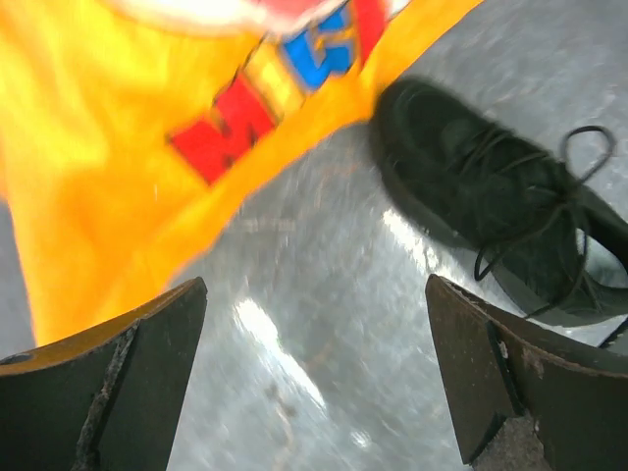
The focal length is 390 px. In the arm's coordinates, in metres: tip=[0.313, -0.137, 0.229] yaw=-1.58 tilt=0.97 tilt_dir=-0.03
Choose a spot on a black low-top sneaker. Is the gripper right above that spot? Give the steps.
Black low-top sneaker: pixel (489, 193)
Where the gripper would land: (310, 277)
Error right in the picture ≈ 0.138 m
Error up in the picture ≈ 0.065 m
Picture right, in the arm's axes = (cos(yaw), sin(yaw)) = (cos(-1.58), sin(-1.58)) = (-0.009, -1.000)
Picture up, in the arm's axes = (-sin(yaw), cos(yaw)) = (1.000, -0.009)
Move = error right × picture right + error up × picture up = 0.138 × (-0.009, -1.000) + 0.065 × (1.000, -0.009) = (0.064, -0.139) m
Target = tip + move = (0.313, -0.137) + (0.064, -0.139) = (0.377, -0.276) m
Distance to move = √(0.064² + (-0.139)²) = 0.153 m
Lined up (within 0.02 m)? 0.153 ≥ 0.02, so no
